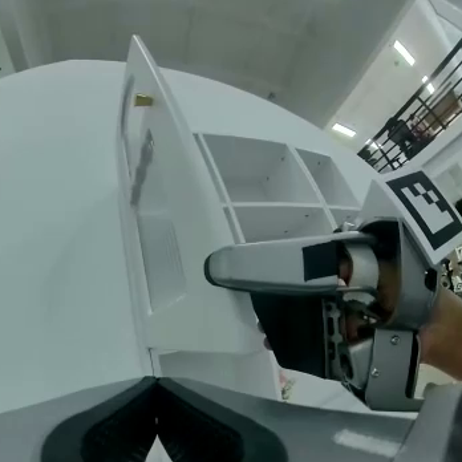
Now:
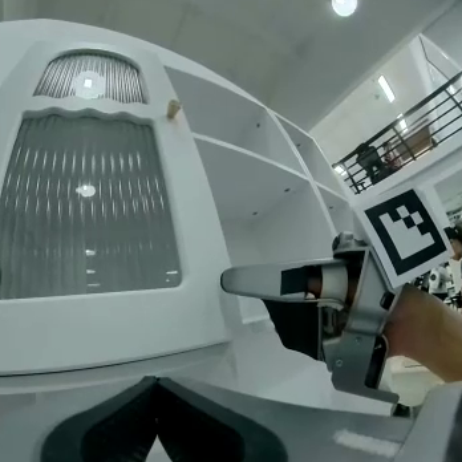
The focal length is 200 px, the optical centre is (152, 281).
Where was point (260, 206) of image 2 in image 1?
[289, 227]
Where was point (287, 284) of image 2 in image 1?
moved
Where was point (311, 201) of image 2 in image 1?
[325, 223]
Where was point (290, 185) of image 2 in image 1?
[308, 212]
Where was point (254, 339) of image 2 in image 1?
hidden
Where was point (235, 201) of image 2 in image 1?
[269, 228]
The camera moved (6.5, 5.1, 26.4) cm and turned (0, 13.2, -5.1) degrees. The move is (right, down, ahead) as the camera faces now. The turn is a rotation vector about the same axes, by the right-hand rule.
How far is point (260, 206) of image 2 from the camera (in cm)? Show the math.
In image 1: (289, 227)
Lens distortion: too large to triangulate
Estimated depth ≈ 52.9 cm
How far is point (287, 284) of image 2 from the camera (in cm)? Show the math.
In image 1: it moved, so can't triangulate
Estimated depth ≈ 13.8 cm
